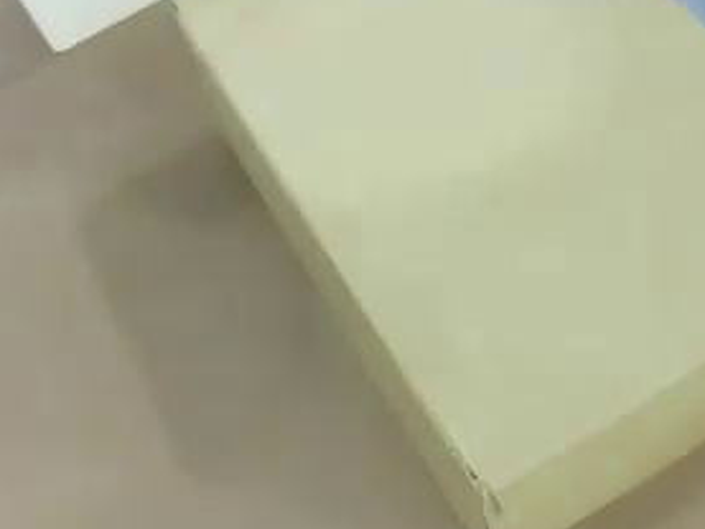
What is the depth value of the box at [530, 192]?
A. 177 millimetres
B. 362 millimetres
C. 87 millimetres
B
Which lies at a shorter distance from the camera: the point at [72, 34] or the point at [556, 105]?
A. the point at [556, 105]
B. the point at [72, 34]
A
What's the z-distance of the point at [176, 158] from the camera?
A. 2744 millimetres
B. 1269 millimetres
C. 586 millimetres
C
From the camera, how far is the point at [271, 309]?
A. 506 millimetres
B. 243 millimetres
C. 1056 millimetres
A
